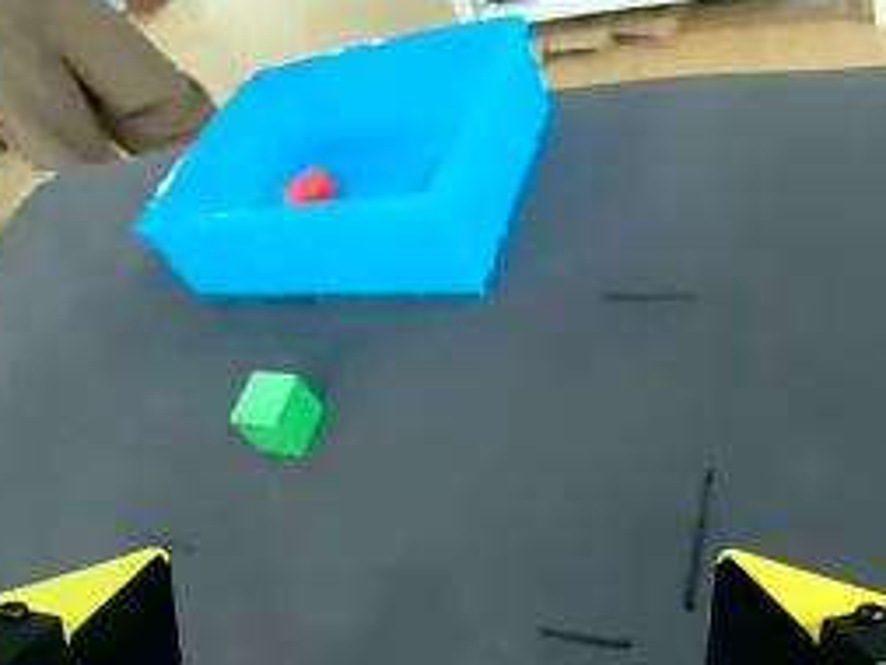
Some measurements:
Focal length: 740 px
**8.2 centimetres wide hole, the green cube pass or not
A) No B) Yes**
B) Yes

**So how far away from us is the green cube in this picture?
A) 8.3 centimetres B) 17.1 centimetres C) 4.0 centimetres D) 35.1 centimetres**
D) 35.1 centimetres

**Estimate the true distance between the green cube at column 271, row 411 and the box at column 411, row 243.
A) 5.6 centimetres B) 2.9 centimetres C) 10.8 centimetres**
C) 10.8 centimetres

